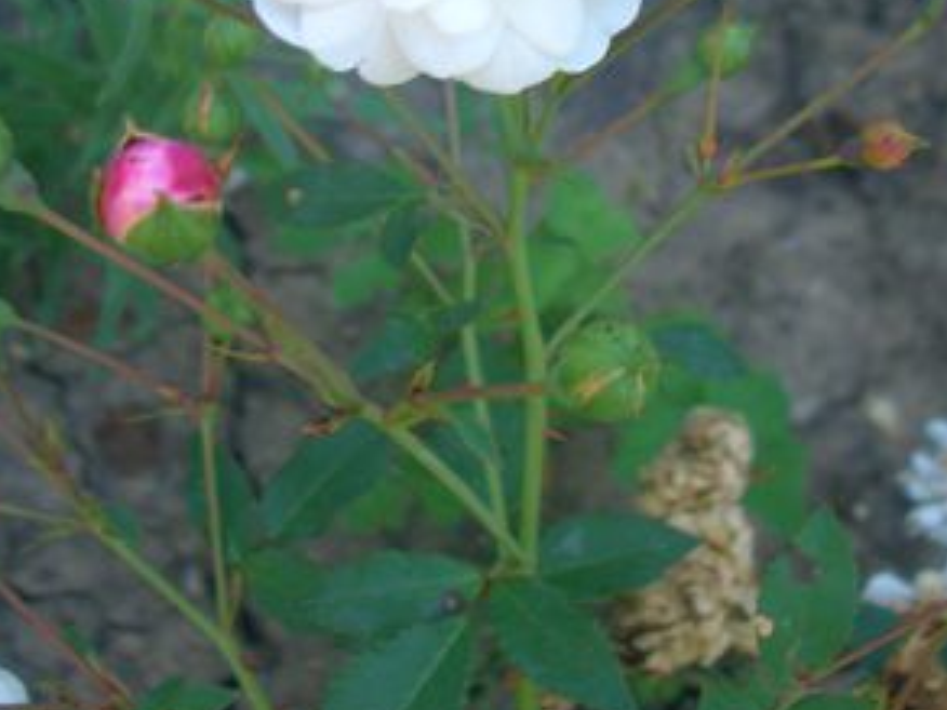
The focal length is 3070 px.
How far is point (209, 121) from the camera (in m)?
0.367
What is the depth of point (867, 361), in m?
0.540
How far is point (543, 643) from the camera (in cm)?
36.4
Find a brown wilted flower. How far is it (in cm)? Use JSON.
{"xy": [705, 572], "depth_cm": 42.3}
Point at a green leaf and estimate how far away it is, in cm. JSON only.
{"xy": [361, 591], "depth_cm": 37.0}
